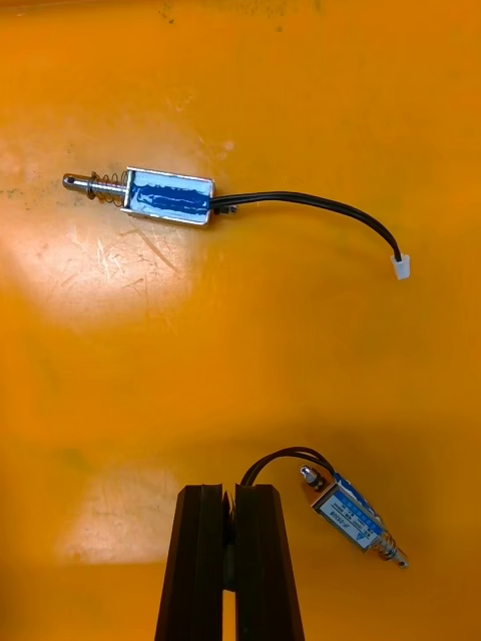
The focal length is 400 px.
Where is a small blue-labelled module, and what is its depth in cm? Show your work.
Location: (144, 192)
Opposite edges: (127, 190), (210, 203)
Apparent size = √((210 − 127)² + (203 − 190)²) = 84 px
Physical size ≈ 2.9 cm
Distance from the camera = focal length × physical size / apparent size = 400 × 2.9 / 84 = 13.8 cm
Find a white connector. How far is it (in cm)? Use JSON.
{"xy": [403, 267], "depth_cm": 14.2}
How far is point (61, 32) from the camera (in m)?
0.139
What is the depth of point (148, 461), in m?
0.158
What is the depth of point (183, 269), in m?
0.149
